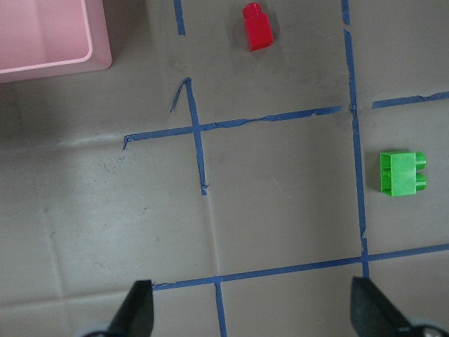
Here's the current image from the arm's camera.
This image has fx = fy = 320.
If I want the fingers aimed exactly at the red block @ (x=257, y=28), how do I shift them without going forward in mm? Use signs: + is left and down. (-30, -222)
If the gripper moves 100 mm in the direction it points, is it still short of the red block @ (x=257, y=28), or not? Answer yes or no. yes
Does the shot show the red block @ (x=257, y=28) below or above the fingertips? above
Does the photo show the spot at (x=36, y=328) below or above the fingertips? below
